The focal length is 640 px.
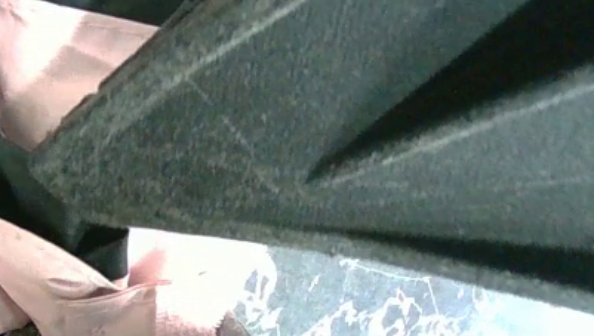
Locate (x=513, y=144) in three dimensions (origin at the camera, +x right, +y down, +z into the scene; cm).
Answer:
(2.1, -0.2, 7.1)

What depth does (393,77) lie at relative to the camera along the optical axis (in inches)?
2.76

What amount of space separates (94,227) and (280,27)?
0.045 m

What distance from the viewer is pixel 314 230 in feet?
0.263

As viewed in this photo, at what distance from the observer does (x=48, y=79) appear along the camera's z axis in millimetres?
89

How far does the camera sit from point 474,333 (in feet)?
1.464

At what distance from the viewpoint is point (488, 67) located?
69mm

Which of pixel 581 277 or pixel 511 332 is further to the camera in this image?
pixel 511 332

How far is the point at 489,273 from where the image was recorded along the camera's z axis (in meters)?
0.080

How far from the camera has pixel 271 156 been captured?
0.075 m

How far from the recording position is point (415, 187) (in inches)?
2.97

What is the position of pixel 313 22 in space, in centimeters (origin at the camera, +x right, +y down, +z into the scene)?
(0.1, -1.4, 6.4)

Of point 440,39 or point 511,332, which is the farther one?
point 511,332

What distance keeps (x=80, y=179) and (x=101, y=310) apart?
26 millimetres

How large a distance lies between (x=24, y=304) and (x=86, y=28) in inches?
1.81

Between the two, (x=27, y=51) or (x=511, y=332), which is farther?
(x=511, y=332)

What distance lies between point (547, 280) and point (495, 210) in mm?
10

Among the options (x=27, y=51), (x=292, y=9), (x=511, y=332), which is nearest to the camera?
(x=292, y=9)

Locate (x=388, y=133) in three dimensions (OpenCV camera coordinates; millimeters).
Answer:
(9, -3, 72)

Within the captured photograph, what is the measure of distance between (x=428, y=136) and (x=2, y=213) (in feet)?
0.205

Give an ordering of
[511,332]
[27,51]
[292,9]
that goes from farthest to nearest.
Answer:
[511,332]
[27,51]
[292,9]

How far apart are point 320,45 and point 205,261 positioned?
1.86 inches

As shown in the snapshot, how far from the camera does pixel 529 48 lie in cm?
6.8
